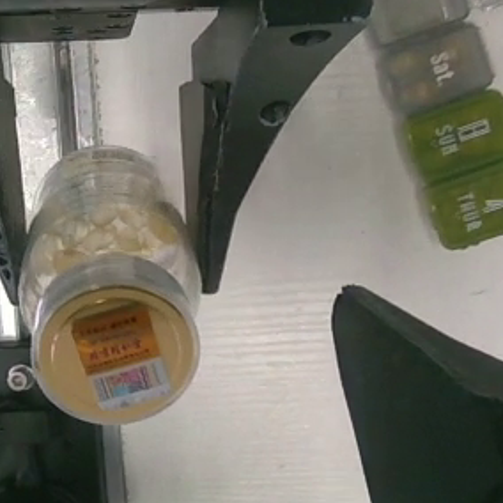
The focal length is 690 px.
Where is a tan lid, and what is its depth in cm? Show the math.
Position in the image: (114, 346)
Edges: (34, 355), (197, 355)
Apparent span = 197 − 34 = 163 px
True span ≈ 3.8 cm
Distance from the camera = focal length × true span / apparent span = 690 × 3.8 / 163 = 16.1 cm
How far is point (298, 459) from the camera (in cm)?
32.7
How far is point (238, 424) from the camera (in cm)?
33.0
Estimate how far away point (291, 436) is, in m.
0.33
